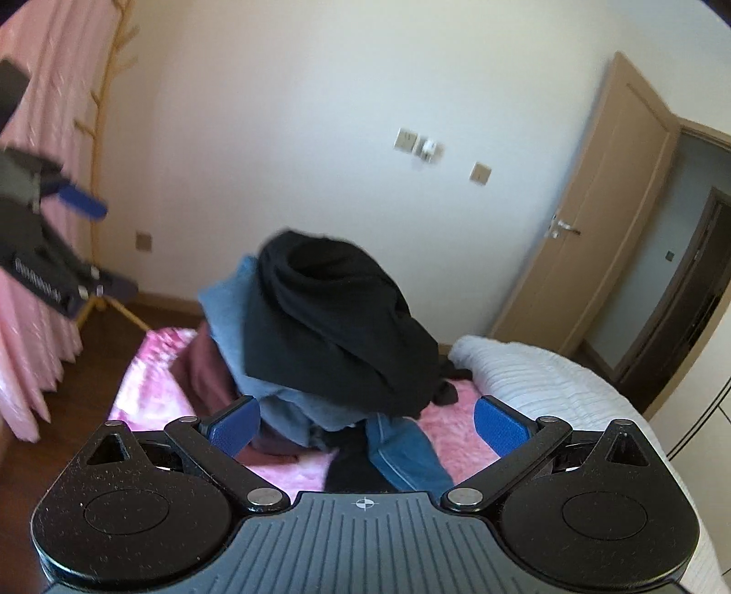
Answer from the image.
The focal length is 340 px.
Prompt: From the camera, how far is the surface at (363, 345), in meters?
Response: 0.184 m.

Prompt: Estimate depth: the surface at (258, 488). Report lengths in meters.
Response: Looks like 0.060 m.

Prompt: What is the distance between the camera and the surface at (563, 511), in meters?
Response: It's roughly 0.046 m from the lens.

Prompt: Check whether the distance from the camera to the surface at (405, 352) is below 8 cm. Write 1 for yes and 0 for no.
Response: 0

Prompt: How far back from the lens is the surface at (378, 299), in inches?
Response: Around 7.4 in.

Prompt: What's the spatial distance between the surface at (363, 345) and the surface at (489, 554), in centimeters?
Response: roughly 14.6 cm

